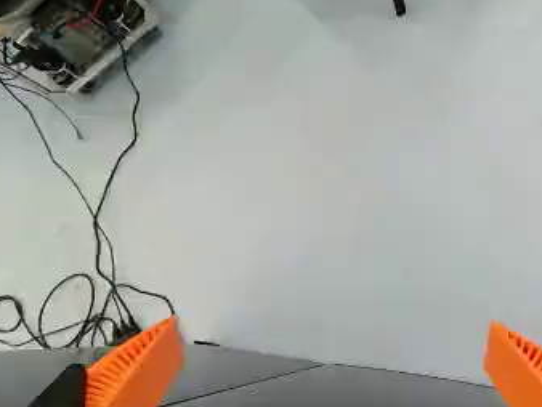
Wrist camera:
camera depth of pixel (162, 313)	1.2 m.
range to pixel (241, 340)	1.1 m.
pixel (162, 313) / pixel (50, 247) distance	0.6 m.
